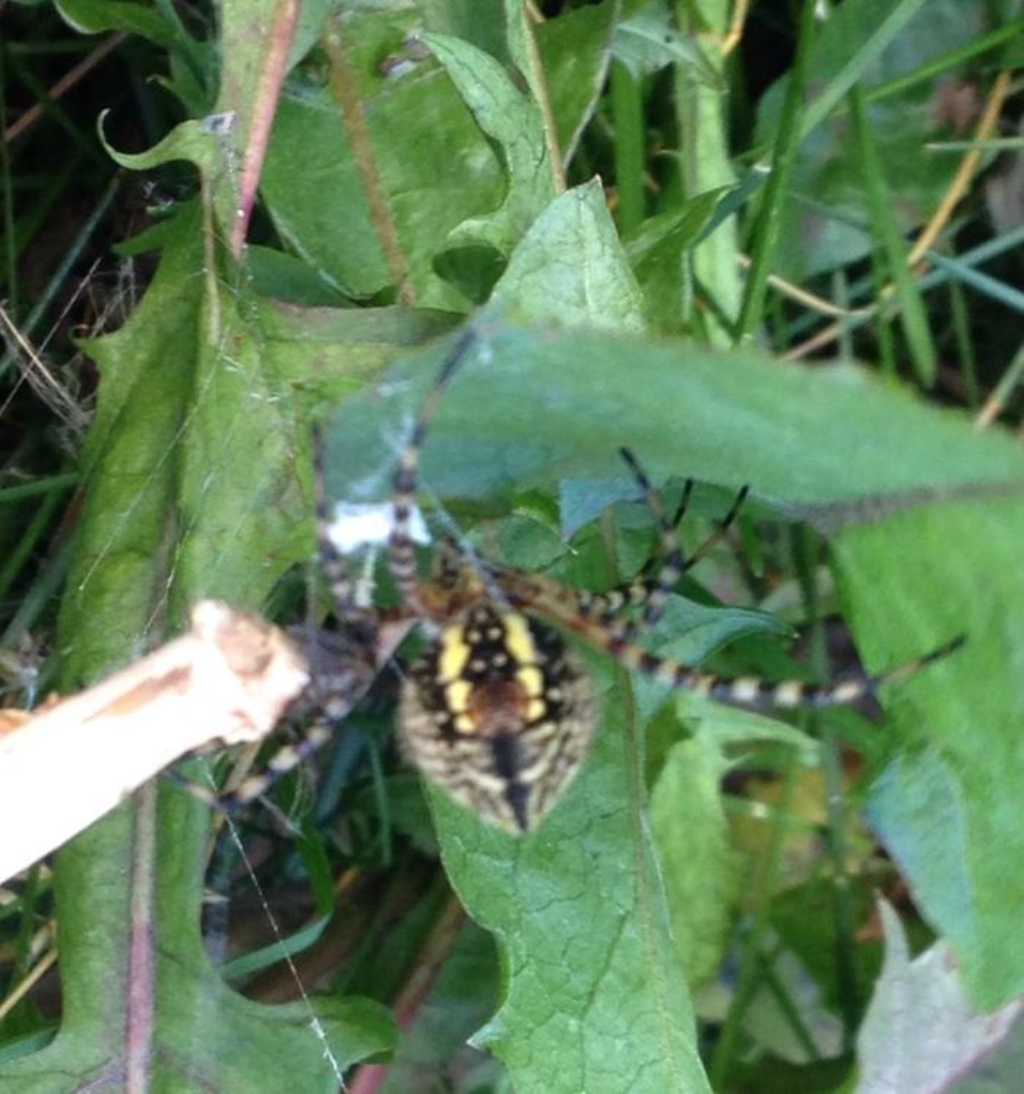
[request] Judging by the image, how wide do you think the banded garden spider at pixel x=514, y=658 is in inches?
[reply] About 1.5 inches.
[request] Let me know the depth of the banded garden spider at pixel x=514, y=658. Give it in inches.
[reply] About 5.0 inches.
